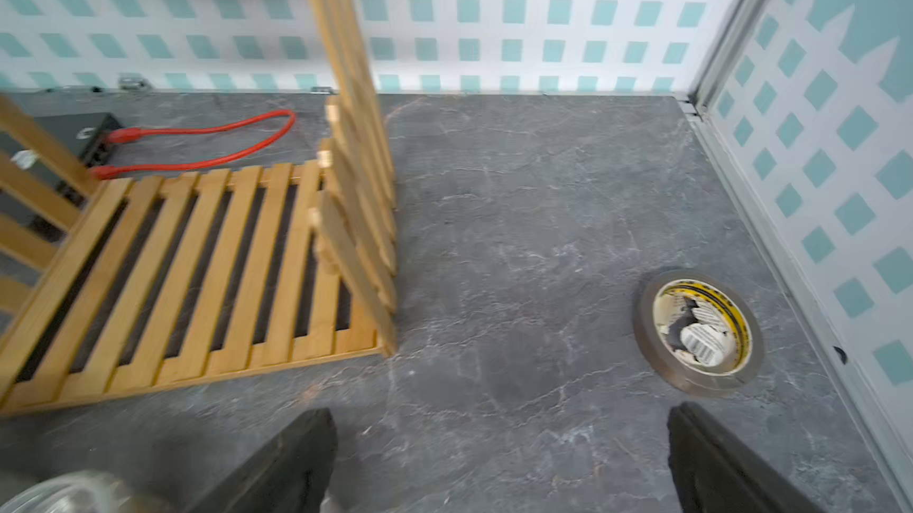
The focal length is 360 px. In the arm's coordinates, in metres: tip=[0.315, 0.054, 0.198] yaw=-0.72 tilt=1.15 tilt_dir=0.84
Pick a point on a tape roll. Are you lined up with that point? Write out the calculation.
Tape roll: pixel (698, 333)
Where the gripper would land if lowered vertically: (491, 504)
Offset right in the picture ≈ 0.172 m
Offset up in the picture ≈ 0.112 m
Picture right, in the arm's axes = (cos(yaw), sin(yaw)) = (cos(-0.72), sin(-0.72)) = (0.752, -0.659)
Picture up, in the arm's axes = (-sin(yaw), cos(yaw)) = (0.659, 0.752)
Move = offset right · picture right + offset up · picture up = 0.172 · (0.752, -0.659) + 0.112 · (0.659, 0.752) = (0.203, -0.029) m
New position = tip + move = (0.315, 0.054) + (0.203, -0.029) = (0.518, 0.025) m
Distance to move = √(0.203² + (-0.029)²) = 0.205 m
Lined up (within 0.02 m)? 0.205 ≥ 0.02, so no
